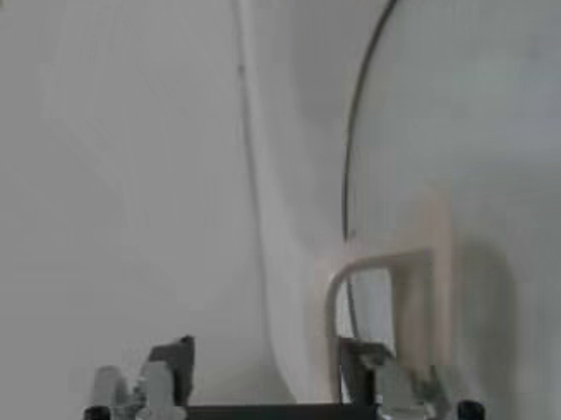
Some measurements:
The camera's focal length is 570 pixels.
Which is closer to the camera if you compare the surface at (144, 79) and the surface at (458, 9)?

the surface at (458, 9)

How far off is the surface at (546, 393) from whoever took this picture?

about 18.6 centimetres

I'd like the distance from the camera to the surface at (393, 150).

about 26.4 centimetres

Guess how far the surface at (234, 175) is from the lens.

about 60.9 centimetres

